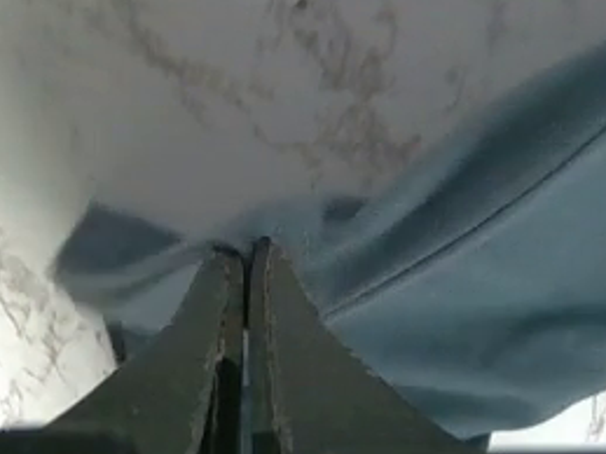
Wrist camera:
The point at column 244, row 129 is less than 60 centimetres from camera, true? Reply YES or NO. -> YES.
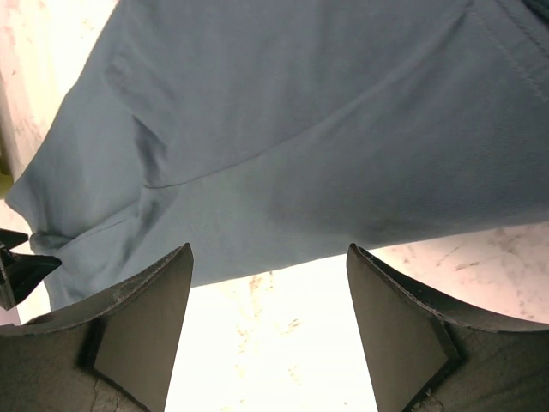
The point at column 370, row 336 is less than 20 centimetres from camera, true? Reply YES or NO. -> YES.
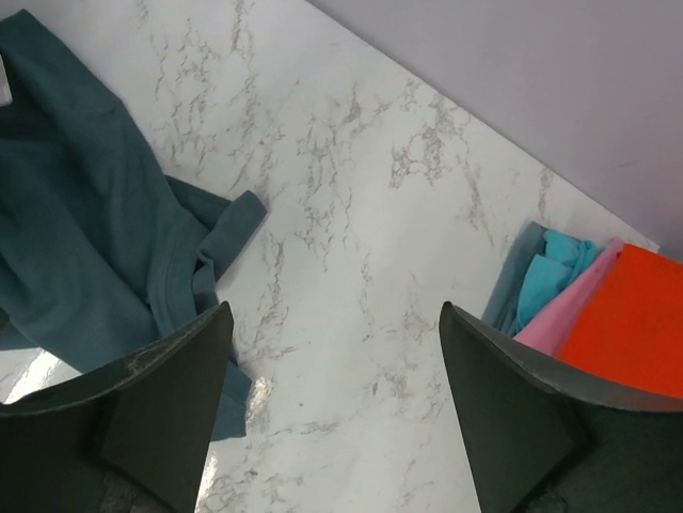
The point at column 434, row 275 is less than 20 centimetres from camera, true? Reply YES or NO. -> NO.
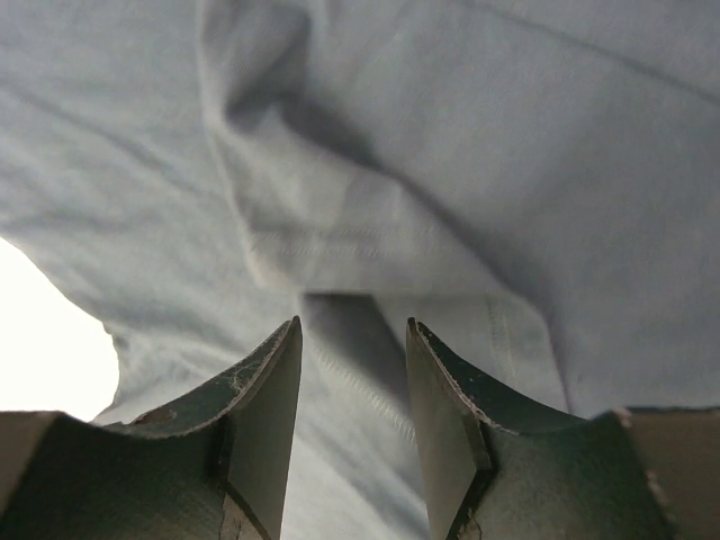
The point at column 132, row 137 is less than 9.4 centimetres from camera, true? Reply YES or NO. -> NO.
